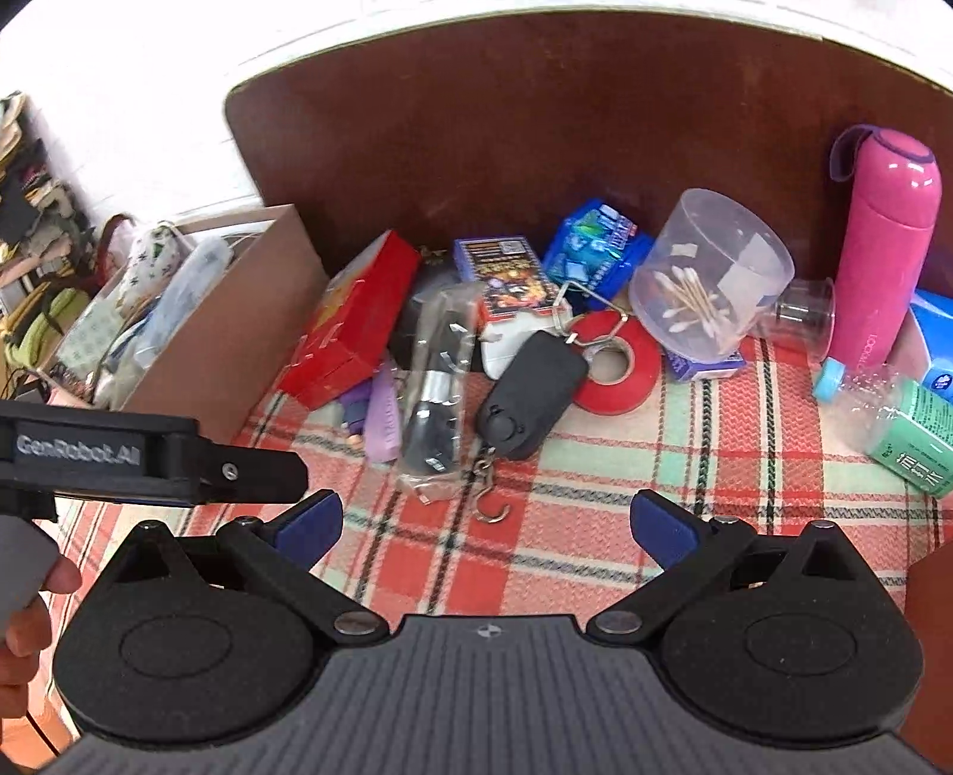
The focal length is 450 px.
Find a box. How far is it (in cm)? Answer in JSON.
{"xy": [349, 332], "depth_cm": 29.9}
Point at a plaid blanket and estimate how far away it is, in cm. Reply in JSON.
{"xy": [746, 445], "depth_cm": 27.1}
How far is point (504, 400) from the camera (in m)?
0.298
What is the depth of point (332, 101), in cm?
29.9
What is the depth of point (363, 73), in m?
0.274
